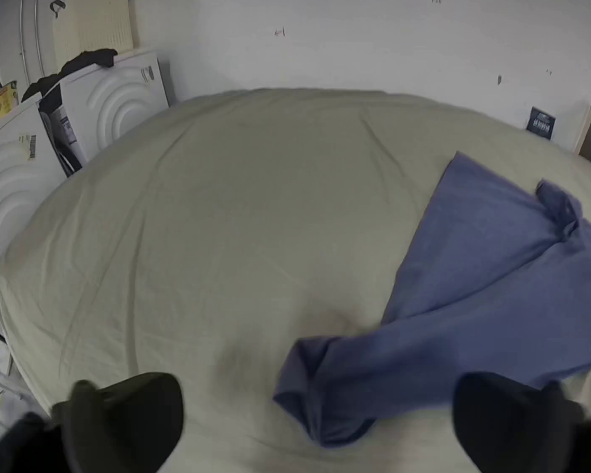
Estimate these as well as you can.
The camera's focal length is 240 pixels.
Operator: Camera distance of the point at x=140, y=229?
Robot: 38.6cm
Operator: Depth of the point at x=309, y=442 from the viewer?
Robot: 14.5cm
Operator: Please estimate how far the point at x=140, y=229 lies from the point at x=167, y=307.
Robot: 20.5cm
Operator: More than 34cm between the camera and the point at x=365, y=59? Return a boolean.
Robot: true
